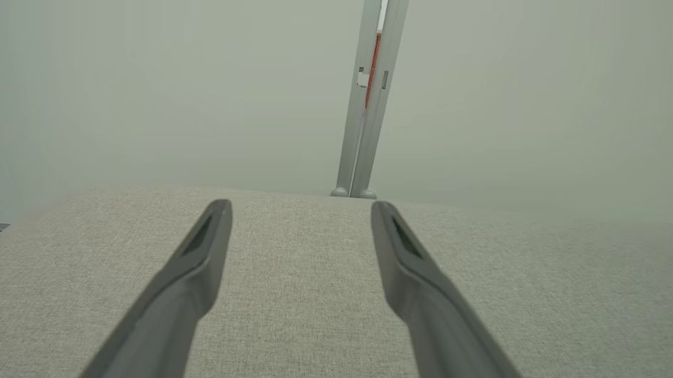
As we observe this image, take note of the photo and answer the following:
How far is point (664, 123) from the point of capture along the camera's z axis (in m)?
0.82

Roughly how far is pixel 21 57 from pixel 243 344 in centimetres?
76.8

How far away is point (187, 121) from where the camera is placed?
70.1cm

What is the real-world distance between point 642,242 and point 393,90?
0.46 m

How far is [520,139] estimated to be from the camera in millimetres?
801

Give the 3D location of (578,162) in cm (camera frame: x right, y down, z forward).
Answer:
(53.8, -6.0, 84.1)

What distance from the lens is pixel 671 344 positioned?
0.31 meters

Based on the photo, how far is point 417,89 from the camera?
729mm

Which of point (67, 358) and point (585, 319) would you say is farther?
point (585, 319)

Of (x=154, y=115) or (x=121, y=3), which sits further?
(x=154, y=115)

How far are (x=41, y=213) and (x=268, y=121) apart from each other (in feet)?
1.47

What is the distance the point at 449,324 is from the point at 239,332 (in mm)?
216

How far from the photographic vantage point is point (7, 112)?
64.3cm

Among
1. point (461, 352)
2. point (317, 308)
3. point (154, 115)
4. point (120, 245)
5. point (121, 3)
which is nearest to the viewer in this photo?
point (461, 352)

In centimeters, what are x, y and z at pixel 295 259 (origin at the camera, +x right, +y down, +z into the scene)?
(-3.9, 6.7, 33.1)

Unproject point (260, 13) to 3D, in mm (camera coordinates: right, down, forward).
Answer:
(-142, -329, 633)

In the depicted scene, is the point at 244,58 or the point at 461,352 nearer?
the point at 461,352

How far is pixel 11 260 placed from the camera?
283 millimetres

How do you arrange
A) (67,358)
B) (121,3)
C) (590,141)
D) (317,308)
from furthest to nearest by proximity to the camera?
(590,141) > (121,3) > (317,308) > (67,358)

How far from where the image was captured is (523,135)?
2.615ft

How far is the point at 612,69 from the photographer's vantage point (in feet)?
2.48

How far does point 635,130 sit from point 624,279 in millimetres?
600

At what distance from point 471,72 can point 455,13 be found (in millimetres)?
119
